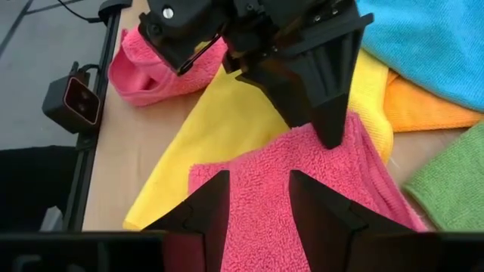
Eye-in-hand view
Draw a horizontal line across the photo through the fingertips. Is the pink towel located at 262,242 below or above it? The pink towel located at 262,242 appears below the fingertips in the photo.
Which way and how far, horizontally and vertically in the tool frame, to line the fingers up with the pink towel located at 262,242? Move the gripper 0.2 in right and 2.8 in down.
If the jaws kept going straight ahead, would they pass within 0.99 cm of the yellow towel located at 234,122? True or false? false
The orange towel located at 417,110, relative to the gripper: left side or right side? My answer: right.
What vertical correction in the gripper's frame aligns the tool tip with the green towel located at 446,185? The gripper should go 1.6 in down.
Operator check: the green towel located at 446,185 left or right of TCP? For the green towel located at 446,185, it's right.
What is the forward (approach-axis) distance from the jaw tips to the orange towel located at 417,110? The orange towel located at 417,110 is 4.7 in ahead.
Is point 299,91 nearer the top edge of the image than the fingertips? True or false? True.
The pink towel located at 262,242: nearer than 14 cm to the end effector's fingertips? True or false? true
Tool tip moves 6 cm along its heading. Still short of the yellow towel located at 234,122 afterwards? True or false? true
